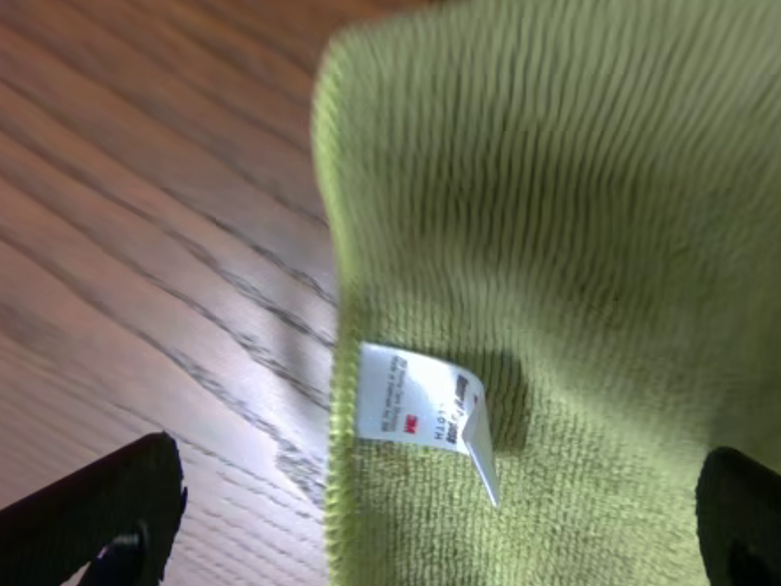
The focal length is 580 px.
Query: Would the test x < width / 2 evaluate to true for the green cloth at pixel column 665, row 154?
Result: no
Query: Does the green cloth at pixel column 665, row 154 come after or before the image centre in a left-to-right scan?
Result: after
